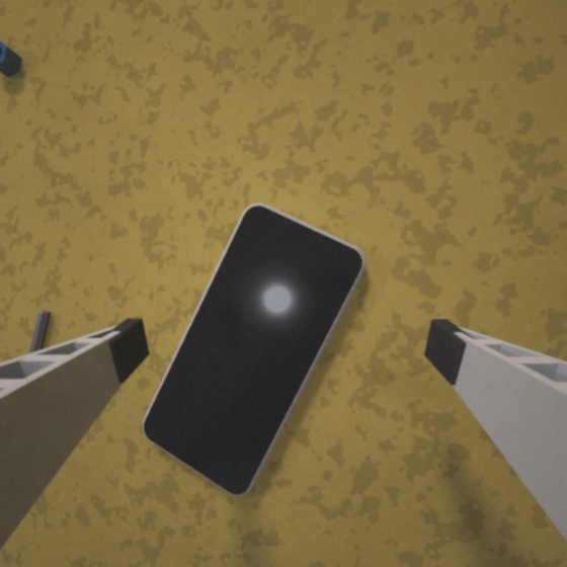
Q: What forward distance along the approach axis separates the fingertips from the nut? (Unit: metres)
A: 0.114
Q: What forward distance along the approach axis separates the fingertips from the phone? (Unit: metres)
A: 0.032
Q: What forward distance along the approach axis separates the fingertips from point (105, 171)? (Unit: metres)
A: 0.086
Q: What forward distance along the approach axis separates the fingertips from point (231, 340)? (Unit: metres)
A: 0.034
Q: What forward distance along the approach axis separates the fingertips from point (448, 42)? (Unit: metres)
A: 0.080
